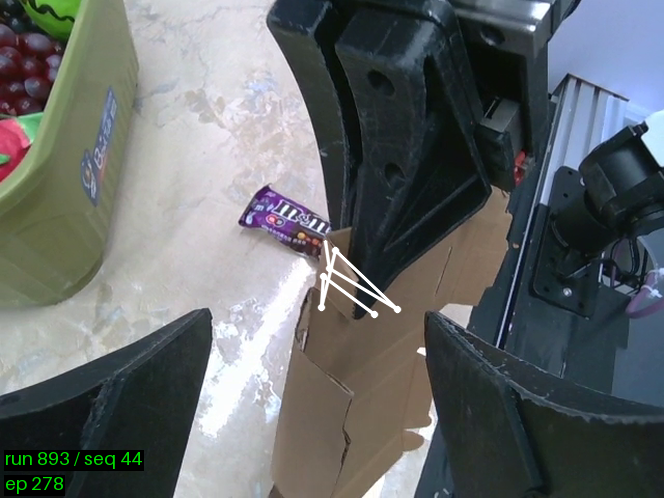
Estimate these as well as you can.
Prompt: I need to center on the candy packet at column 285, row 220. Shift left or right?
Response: left

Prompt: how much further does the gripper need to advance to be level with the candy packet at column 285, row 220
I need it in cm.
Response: 21.8

